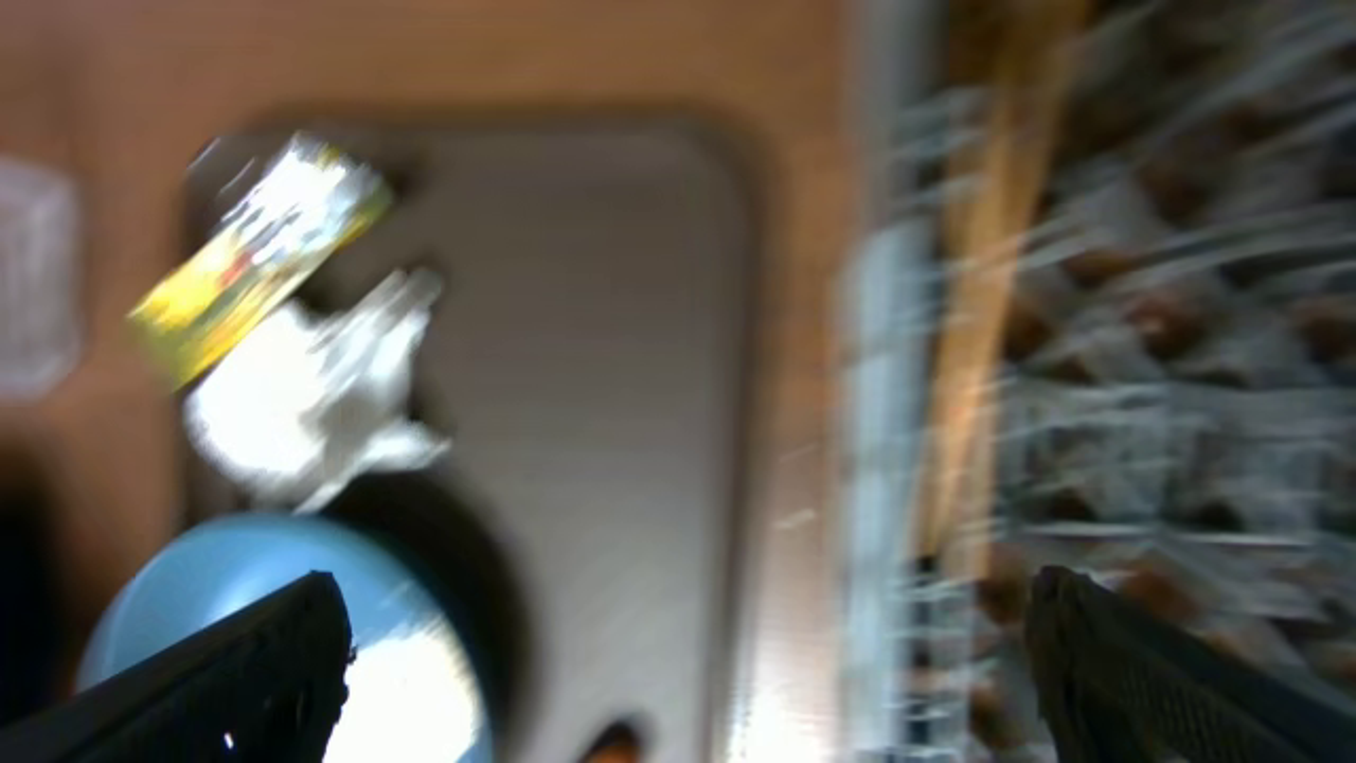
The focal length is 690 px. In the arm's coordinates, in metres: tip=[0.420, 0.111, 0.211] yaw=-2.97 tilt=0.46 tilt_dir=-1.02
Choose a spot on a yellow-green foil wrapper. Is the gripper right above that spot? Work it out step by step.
Yellow-green foil wrapper: pixel (318, 200)
Going straight down, the gripper lands at: (761, 454)
Gap right in the picture ≈ -0.211 m
Gap up in the picture ≈ 0.119 m
Picture right, in the arm's axes = (cos(yaw), sin(yaw)) = (cos(-2.97), sin(-2.97)) = (-0.985, -0.171)
Picture up, in the arm's axes = (-sin(yaw), cos(yaw)) = (0.171, -0.985)
Move = gap right × picture right + gap up × picture up = -0.211 × (-0.985, -0.171) + 0.119 × (0.171, -0.985) = (0.228, -0.081) m
New position = tip + move = (0.420, 0.111) + (0.228, -0.081) = (0.648, 0.030) m
Length of the move = √(0.228² + (-0.081)²) = 0.242 m
Lined up (within 0.02 m)? 0.242 ≥ 0.02, so no
